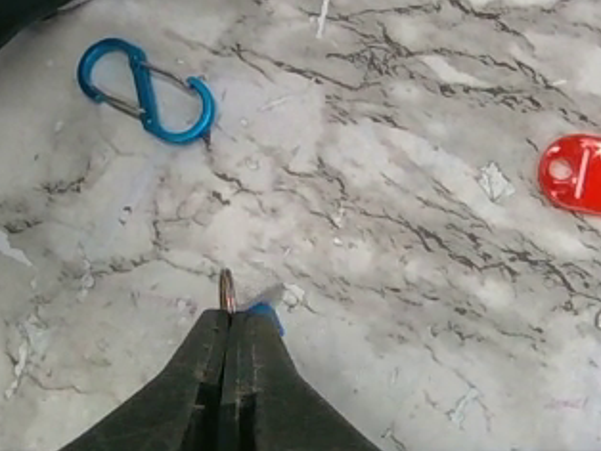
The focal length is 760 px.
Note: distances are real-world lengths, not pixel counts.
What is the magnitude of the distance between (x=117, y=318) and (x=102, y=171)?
49mm

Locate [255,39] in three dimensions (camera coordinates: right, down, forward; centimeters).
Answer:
(-1.5, -6.1, 24.5)

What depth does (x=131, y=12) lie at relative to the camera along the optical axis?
25.5 cm

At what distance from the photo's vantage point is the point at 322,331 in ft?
0.736

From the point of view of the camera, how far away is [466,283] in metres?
0.220

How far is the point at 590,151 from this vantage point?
21.7cm

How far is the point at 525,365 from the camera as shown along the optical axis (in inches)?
8.38

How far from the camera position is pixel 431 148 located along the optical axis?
0.229 meters

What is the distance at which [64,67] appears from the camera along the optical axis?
0.838 feet

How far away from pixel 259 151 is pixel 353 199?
0.034 meters

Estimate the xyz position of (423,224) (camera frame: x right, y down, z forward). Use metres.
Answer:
(0.036, 0.000, 0.225)

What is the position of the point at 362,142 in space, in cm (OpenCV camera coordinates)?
(1.9, -2.5, 23.3)

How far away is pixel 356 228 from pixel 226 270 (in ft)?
0.138

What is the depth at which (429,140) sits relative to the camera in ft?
0.752

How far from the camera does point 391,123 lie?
0.762ft

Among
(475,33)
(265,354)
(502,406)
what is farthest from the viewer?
(475,33)

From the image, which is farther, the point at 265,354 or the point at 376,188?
the point at 376,188

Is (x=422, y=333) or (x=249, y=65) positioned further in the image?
(x=249, y=65)

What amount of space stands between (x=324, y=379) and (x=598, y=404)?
7.6 centimetres

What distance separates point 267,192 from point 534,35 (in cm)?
9.4

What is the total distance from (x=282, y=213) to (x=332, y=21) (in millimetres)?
64

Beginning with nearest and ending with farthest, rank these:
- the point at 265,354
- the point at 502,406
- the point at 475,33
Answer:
the point at 265,354 < the point at 502,406 < the point at 475,33
